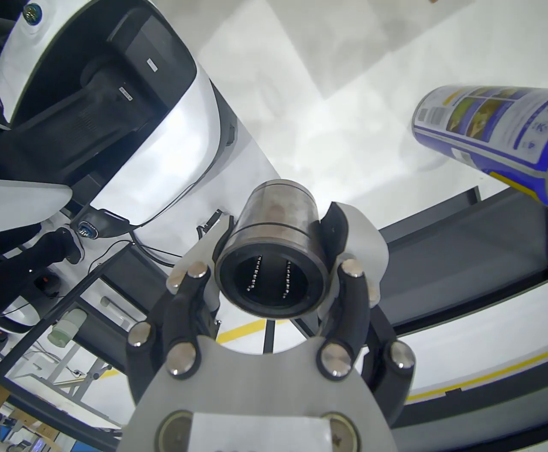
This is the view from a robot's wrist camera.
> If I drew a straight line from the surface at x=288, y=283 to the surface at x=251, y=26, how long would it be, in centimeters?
Approximately 24.7 cm.
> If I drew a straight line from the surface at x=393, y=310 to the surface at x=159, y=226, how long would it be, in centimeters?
Approximately 107.7 cm.
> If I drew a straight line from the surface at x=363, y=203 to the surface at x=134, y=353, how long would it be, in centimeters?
Approximately 28.6 cm.
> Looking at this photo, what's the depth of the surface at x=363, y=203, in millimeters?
Approximately 277 mm.
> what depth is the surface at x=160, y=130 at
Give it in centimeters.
Approximately 49.9 cm.
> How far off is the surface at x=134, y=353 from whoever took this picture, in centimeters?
Approximately 7.0 cm.
